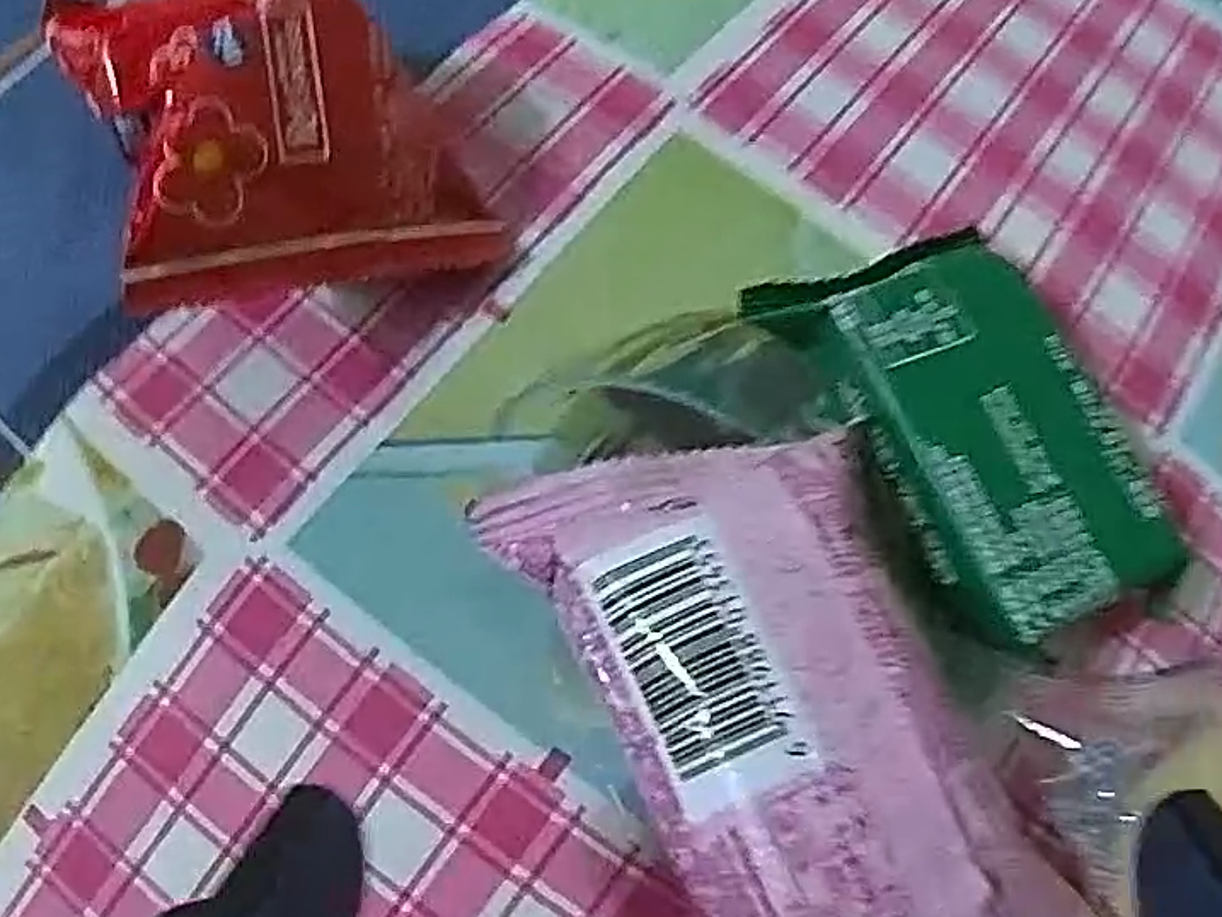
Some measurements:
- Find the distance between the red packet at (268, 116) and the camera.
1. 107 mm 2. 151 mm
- 2
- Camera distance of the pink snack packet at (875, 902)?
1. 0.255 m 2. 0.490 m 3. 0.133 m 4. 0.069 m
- 3
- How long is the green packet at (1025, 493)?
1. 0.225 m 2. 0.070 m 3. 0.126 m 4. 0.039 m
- 2
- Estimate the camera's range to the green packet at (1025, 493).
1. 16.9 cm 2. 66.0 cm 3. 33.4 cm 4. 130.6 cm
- 1
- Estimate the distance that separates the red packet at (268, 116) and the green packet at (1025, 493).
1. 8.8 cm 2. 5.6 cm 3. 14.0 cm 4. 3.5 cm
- 3
